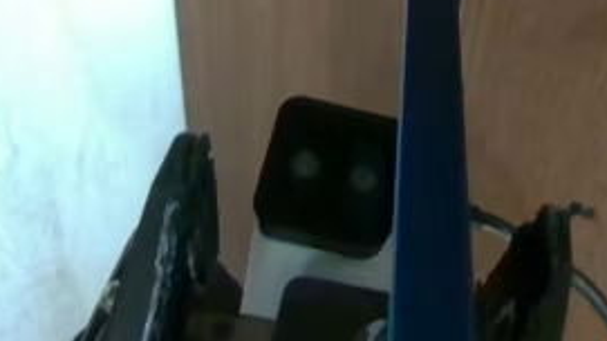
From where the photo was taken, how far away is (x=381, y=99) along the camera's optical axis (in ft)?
1.419

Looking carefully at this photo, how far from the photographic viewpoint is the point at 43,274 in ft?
1.950

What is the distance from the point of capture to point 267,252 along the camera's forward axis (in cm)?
24.0

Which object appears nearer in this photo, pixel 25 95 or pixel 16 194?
pixel 25 95

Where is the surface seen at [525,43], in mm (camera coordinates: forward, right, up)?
(335, 107, 61)

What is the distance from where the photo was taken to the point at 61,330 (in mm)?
644

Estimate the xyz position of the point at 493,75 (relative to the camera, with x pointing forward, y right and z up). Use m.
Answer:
(0.359, 0.097, 0.048)

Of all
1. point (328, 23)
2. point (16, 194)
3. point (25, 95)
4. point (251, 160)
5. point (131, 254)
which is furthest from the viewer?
point (251, 160)

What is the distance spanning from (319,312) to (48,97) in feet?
1.197

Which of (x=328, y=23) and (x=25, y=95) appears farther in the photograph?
(x=25, y=95)

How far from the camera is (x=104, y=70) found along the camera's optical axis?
53.2 centimetres

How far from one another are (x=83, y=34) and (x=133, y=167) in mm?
134

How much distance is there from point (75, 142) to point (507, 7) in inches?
13.30

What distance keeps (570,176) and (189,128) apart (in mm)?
355

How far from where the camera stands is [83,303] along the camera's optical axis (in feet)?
2.127

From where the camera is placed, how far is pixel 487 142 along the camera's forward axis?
0.386 m

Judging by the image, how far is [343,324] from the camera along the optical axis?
0.648 feet
